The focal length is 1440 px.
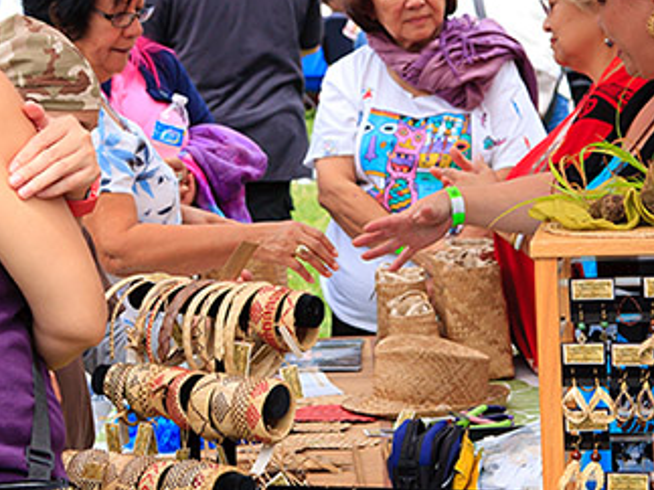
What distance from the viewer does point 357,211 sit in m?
3.99

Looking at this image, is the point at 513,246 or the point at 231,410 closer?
the point at 231,410

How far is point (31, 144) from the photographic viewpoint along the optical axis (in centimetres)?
156

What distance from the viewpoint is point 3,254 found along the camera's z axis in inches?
60.8

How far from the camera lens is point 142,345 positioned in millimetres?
2714

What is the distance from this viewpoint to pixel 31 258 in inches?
61.2

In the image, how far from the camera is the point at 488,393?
3.38 m

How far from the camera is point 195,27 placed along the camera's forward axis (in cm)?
545

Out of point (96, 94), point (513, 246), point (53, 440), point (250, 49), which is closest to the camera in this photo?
point (53, 440)

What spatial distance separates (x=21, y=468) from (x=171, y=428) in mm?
1205

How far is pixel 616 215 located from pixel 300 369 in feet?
4.99

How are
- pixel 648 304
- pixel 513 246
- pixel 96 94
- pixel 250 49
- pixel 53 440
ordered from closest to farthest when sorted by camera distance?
1. pixel 53 440
2. pixel 648 304
3. pixel 96 94
4. pixel 513 246
5. pixel 250 49

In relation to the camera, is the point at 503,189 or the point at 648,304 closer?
the point at 648,304

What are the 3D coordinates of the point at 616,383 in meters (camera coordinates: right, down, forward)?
(0.47, 0.22, 2.35)

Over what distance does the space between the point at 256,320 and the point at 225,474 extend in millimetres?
279

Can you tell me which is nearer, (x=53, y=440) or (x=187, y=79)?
(x=53, y=440)

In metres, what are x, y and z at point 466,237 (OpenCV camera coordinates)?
(0.37, -0.02, 3.86)

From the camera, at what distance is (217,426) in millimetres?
2531

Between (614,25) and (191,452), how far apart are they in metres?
1.14

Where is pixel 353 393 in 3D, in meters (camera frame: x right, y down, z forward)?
(0.06, 0.36, 3.46)

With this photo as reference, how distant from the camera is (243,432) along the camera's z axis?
98.9 inches

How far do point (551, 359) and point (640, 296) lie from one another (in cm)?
18

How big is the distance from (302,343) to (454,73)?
5.08 feet
